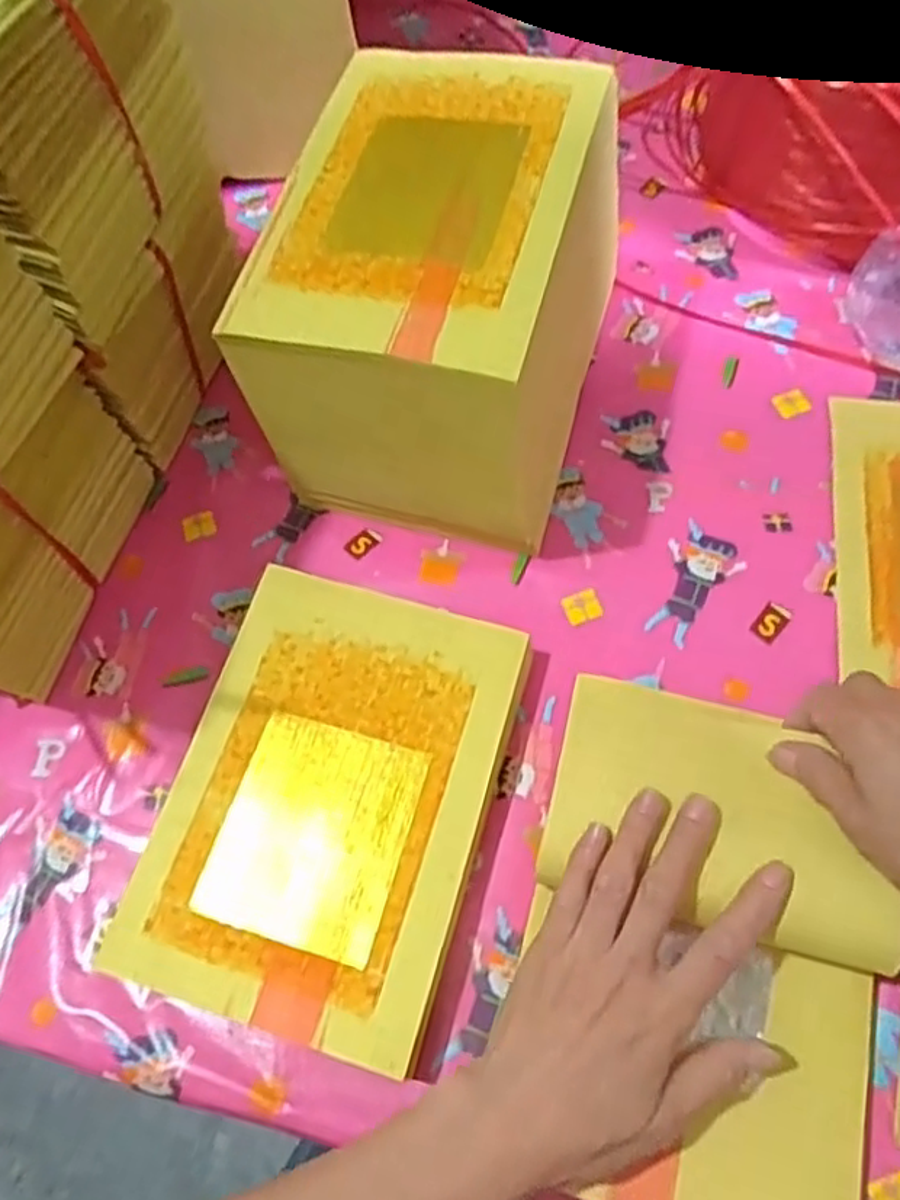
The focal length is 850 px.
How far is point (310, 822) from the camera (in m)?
0.439
